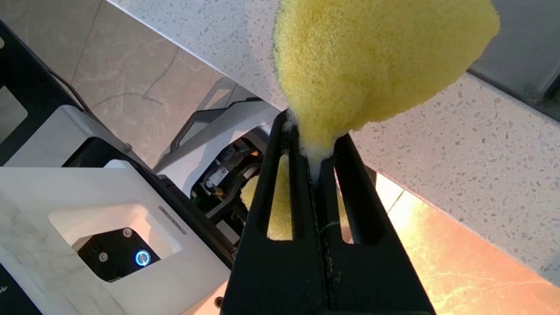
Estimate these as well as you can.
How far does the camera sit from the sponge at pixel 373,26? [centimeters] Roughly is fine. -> About 10 centimeters
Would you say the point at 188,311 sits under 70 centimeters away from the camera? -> Yes
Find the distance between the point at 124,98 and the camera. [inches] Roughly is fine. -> About 57 inches
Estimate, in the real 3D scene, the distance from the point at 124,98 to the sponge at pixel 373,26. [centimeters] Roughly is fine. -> About 149 centimeters
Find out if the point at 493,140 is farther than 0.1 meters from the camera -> Yes
